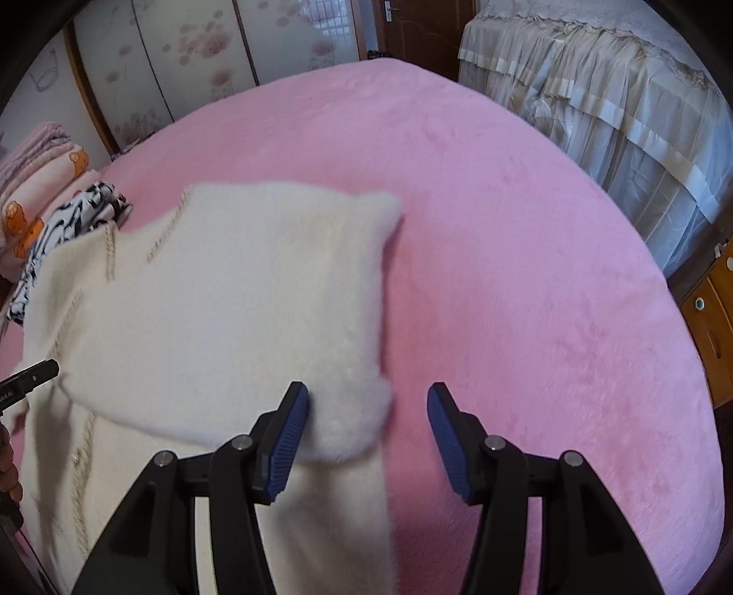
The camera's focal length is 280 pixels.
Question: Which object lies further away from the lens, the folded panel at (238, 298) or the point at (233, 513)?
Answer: The folded panel at (238, 298).

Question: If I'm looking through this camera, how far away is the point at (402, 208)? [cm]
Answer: 21.8 cm.

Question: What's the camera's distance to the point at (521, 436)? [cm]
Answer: 12.1 cm.

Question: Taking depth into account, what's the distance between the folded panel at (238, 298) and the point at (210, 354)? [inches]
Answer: 1.8 in.

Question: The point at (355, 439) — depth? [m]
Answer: 0.122 m.

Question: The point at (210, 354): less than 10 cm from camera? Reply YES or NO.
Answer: NO.

